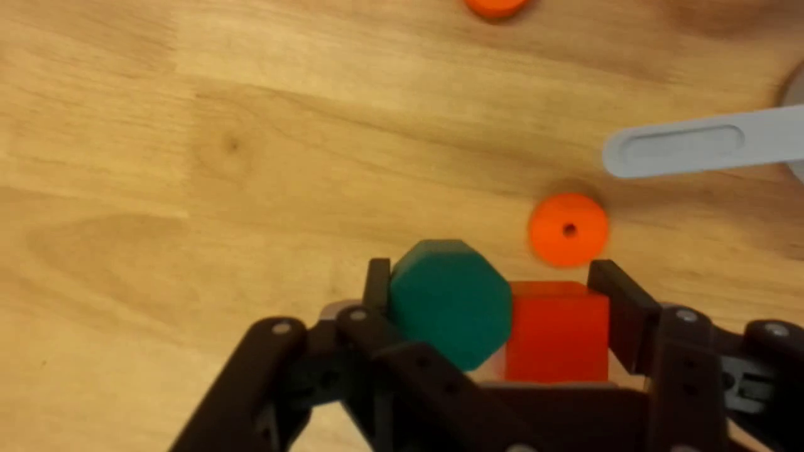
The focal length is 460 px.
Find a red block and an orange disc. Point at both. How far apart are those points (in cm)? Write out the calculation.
Red block: pixel (556, 349), depth ≈ 14.1 cm
Orange disc: pixel (568, 220), depth ≈ 22.0 cm
Gap in the image plane ≈ 5.2 cm
Depth gap = 22.0 − 14.1 = 7.9 cm
Straight-line distance = √(gap in the image plane² + depth gap²) = √(5.2² + 7.9²) = 9.5 cm
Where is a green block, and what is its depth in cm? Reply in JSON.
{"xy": [450, 290], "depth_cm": 13.7}
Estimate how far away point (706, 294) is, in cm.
23.1
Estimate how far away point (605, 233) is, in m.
0.219
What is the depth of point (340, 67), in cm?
22.7
